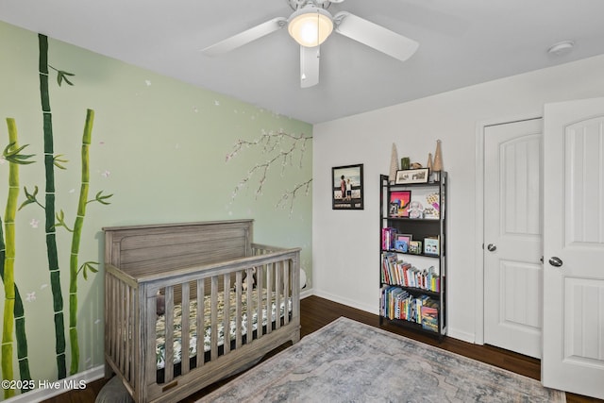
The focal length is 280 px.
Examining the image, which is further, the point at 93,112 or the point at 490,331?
the point at 490,331

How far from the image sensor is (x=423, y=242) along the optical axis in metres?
2.80

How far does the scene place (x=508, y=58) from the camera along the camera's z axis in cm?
209

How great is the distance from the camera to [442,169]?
2.74 m

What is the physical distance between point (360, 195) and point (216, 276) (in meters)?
2.03

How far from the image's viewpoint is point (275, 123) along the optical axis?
3355mm

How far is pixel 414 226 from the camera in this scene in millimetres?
2938

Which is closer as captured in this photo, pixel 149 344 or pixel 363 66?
pixel 149 344

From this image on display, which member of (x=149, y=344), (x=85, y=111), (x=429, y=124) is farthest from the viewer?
(x=429, y=124)

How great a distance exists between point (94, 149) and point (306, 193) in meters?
2.36

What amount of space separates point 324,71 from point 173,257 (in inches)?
78.8

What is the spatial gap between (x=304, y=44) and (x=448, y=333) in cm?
280

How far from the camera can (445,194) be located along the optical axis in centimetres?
274

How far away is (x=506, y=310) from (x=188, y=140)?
317 centimetres

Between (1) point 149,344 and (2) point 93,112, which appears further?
(2) point 93,112

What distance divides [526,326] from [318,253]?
7.36 feet

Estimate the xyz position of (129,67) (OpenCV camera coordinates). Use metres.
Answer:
(-1.35, -1.05, 2.22)

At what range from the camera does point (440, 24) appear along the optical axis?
66.6 inches

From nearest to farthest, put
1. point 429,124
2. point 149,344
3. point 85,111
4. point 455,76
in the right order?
point 149,344 < point 85,111 < point 455,76 < point 429,124

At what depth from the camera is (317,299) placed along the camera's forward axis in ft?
12.2

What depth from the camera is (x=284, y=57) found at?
210 centimetres

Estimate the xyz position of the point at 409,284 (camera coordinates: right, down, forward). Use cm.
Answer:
(106, 82, 281)

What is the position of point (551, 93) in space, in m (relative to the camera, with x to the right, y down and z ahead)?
(1.95, -0.84, 2.22)
